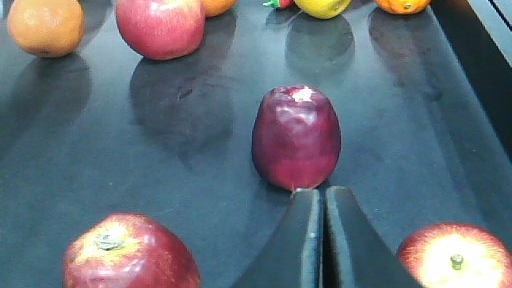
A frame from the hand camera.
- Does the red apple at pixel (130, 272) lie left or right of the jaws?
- Left.
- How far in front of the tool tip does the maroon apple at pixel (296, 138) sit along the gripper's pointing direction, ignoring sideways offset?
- Approx. 240 millimeters.
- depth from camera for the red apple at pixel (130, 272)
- Approx. 270 millimeters.
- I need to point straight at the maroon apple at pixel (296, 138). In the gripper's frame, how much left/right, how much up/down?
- Left: 14 millimeters, then down: 90 millimeters.
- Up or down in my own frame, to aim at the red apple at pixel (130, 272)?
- Down.
